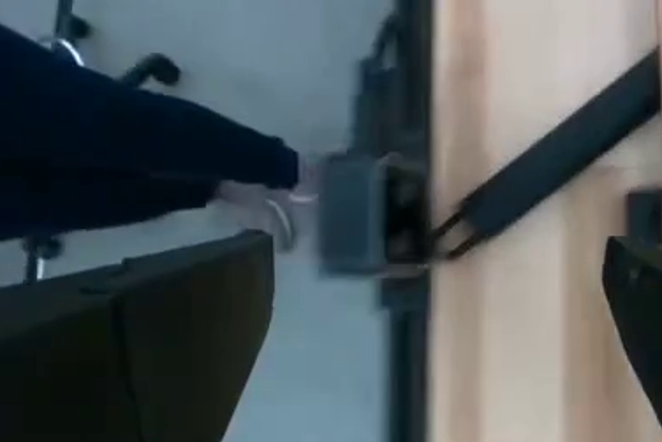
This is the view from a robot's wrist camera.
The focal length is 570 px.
The left/right displacement of the black handle @ <622, 108> relative to the tool tip is 7.3 centimeters to the right.
In the pointing direction, the distance still to close between the jaws and the black handle @ <622, 108> is 10.6 centimeters.
